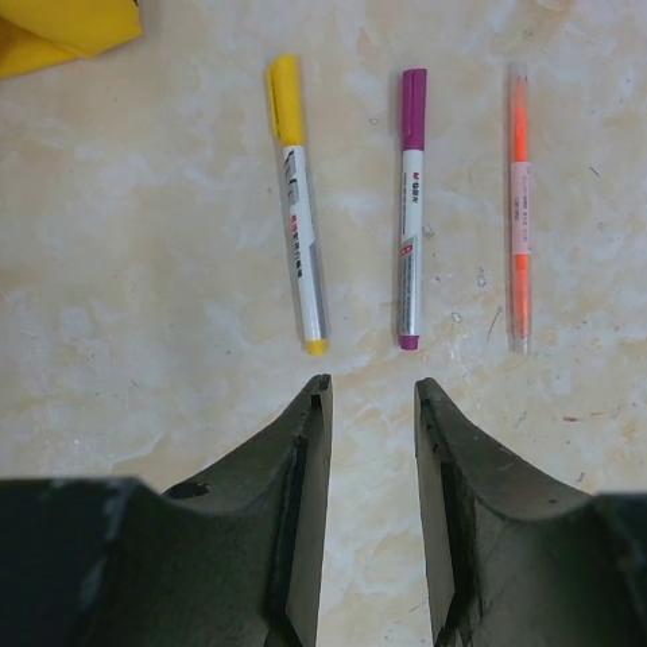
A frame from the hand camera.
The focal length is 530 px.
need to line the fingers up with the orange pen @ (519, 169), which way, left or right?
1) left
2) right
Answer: 2
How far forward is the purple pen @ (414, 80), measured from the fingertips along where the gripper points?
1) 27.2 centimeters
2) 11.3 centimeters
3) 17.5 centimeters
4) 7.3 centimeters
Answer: 3
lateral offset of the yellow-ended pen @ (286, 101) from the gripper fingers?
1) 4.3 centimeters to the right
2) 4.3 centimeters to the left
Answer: 2
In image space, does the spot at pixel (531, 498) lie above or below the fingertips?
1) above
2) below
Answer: 2
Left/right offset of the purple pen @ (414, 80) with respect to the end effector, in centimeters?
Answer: 1.8 centimeters to the right
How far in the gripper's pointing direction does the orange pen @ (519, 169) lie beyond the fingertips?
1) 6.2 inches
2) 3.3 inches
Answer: 1
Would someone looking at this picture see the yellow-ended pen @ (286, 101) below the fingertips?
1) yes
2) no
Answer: 2
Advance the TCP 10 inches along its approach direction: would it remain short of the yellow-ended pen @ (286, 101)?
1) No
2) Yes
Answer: 1
